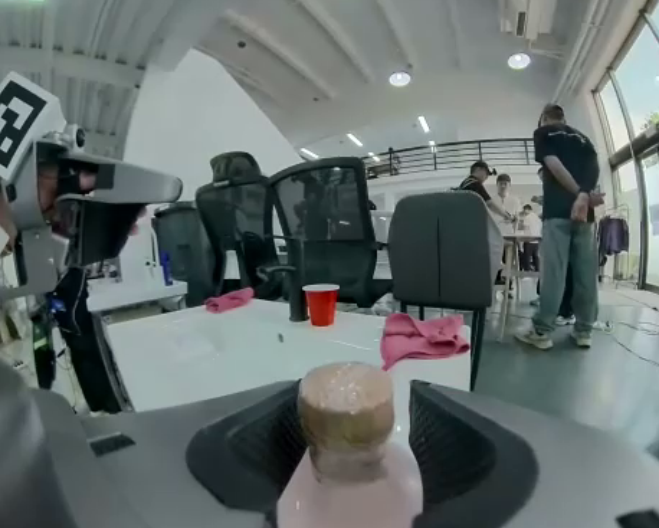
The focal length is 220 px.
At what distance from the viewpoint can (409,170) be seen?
5351 millimetres

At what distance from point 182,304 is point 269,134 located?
3355 millimetres

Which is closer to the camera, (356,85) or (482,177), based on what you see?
(482,177)

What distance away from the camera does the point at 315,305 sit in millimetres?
411

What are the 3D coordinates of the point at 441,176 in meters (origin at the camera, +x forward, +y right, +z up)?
(4.852, 2.776, 2.283)

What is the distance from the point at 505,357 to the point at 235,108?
161.55 inches

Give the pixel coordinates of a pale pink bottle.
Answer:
[348,504]

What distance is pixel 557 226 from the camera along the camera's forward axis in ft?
2.838

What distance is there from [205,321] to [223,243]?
0.796 metres

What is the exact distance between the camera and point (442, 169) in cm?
481.2

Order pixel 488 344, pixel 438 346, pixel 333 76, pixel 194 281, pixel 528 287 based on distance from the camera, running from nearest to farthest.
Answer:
pixel 438 346, pixel 488 344, pixel 194 281, pixel 528 287, pixel 333 76

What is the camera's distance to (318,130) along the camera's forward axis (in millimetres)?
5907

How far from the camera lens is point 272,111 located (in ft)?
18.819

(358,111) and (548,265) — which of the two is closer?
(548,265)

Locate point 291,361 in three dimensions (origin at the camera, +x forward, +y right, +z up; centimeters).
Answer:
(30.2, -5.8, -14.1)

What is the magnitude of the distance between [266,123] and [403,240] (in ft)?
12.194

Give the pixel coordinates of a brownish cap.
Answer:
[346,407]

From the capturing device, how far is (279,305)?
23.55 inches

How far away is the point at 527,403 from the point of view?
57.3 cm
